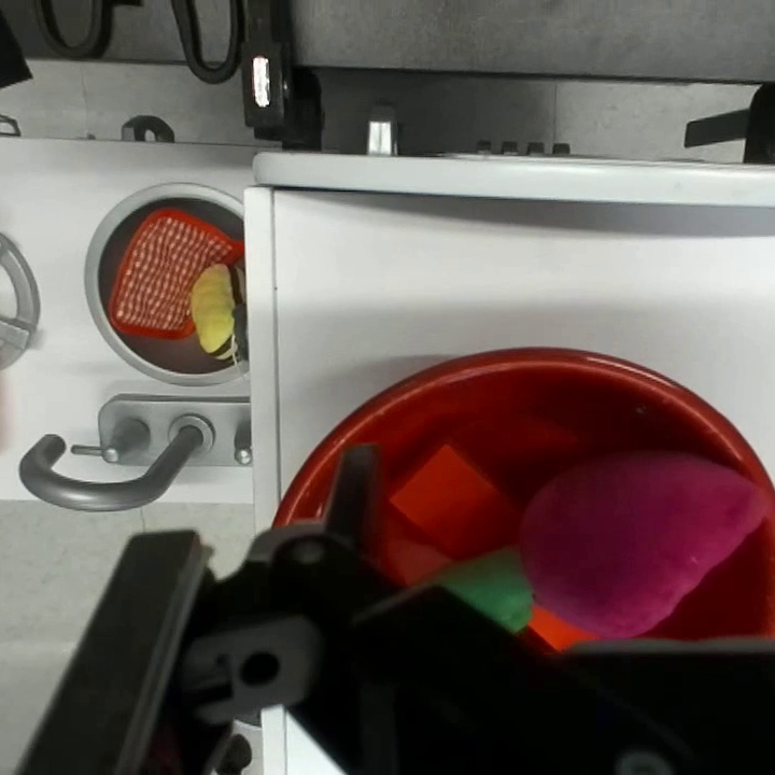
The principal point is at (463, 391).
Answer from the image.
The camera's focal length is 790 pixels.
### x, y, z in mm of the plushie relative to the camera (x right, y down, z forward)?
49, 44, 223

